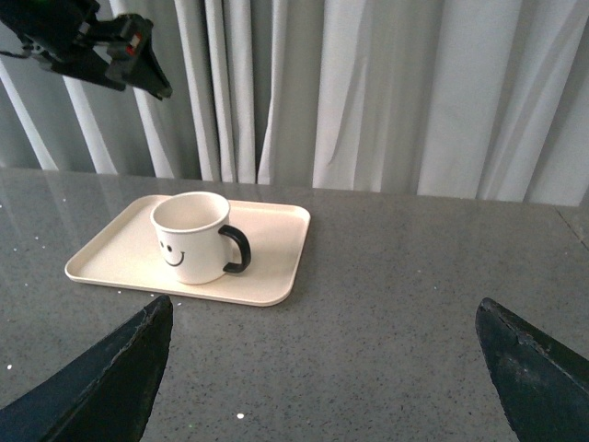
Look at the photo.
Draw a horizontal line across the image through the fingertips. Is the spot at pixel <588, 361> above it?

No.

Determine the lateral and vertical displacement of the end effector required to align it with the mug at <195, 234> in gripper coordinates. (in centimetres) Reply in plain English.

To line the gripper up with the mug at <195, 234> in its own frame, it should move 12.2 centimetres left and 14.9 centimetres down.

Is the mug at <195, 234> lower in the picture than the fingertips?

No.

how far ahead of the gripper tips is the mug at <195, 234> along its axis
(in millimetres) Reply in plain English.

Along the tool axis, the mug at <195, 234> sits beyond the tool tip by 282 millimetres.

